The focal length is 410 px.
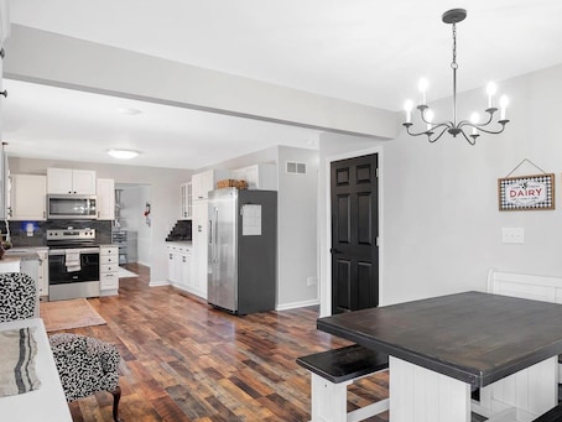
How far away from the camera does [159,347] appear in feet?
13.5

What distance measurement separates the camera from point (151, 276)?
8.03m

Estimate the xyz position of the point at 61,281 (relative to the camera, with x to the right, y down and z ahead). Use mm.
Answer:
(-3499, 1136, 6654)

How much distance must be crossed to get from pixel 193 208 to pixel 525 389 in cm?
557

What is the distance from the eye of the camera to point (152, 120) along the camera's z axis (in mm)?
4578

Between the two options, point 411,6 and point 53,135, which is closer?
point 411,6

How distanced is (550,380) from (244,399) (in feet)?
6.45

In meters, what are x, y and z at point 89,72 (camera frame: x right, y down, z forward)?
(-1.16, -0.84, 2.58)

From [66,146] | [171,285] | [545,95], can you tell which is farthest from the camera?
[171,285]

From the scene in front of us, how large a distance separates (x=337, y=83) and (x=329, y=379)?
7.36 feet

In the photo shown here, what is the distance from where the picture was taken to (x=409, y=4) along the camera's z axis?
2.12m

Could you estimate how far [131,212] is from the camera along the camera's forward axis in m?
11.6

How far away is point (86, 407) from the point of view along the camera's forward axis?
111 inches

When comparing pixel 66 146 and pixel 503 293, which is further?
pixel 66 146

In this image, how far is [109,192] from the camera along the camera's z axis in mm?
7471

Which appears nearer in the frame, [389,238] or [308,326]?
[389,238]

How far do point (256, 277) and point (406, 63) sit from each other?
11.7 ft

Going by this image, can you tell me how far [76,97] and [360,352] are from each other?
3.24m

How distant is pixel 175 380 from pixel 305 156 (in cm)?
378

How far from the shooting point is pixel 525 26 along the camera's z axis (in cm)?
235

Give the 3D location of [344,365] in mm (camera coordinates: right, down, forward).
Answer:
(370, 895, 2321)

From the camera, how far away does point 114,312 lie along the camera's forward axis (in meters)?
5.76

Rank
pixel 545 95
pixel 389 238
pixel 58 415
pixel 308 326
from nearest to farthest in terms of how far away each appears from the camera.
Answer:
1. pixel 58 415
2. pixel 545 95
3. pixel 389 238
4. pixel 308 326
